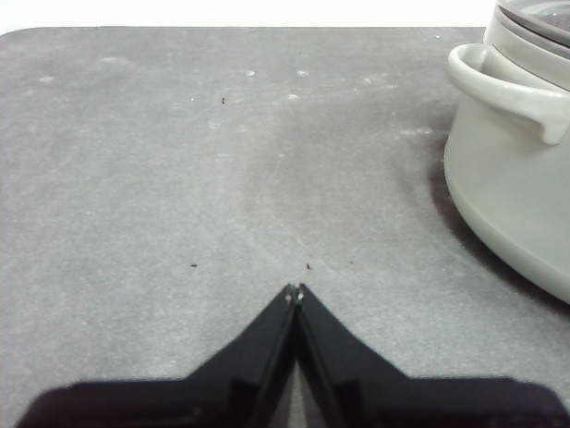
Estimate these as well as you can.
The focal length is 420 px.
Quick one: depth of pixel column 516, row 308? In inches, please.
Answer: 9.5 in
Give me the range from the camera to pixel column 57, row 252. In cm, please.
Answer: 27.7 cm
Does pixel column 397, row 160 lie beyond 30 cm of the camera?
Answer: yep
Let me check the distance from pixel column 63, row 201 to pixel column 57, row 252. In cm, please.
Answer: 5.7 cm
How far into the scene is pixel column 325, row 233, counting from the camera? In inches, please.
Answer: 11.5 in
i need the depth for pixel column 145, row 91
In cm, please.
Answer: 47.9 cm
